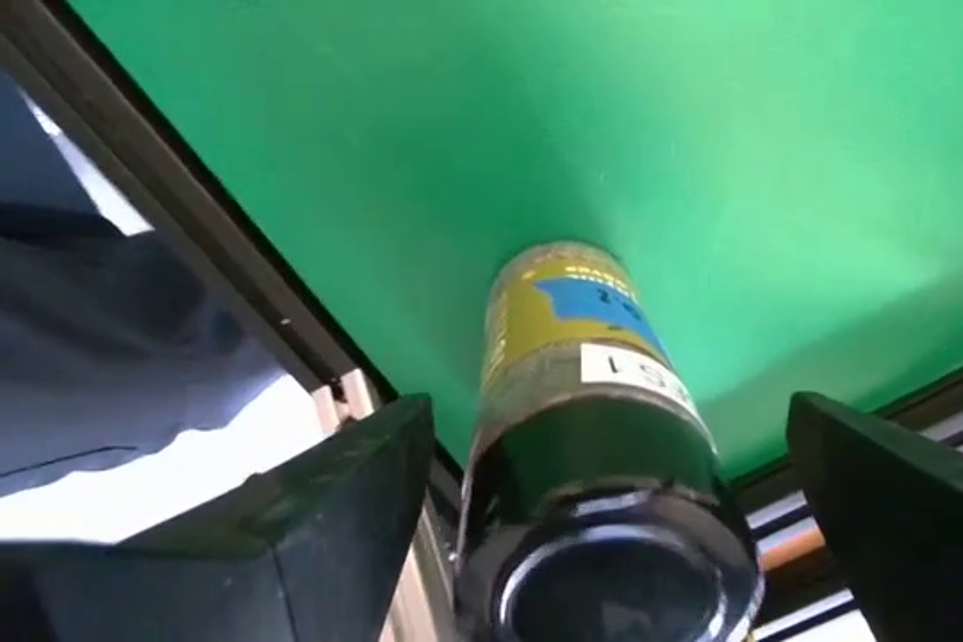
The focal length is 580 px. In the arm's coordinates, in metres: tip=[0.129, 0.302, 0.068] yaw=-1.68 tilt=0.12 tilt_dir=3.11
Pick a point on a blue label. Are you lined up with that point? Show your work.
Blue label: at (587, 300)
Going straight down, the gripper lands at: (622, 420)
Offset right in the picture ≈ -0.006 m
Offset up in the picture ≈ 0.015 m
Picture right, in the arm's axes = (cos(yaw), sin(yaw)) = (cos(-1.68), sin(-1.68)) = (-0.109, -0.994)
Picture up, in the arm's axes = (-sin(yaw), cos(yaw)) = (0.994, -0.109)
Move = offset right × picture right + offset up × picture up = -0.006 × (-0.109, -0.994) + 0.015 × (0.994, -0.109) = (0.016, 0.004) m
Target = tip + move = (0.129, 0.302) + (0.016, 0.004) = (0.145, 0.306) m
Distance to move = √(0.016² + 0.004²) = 0.016 m
Lined up (within 0.02 m)? 0.016 < 0.02, so yes
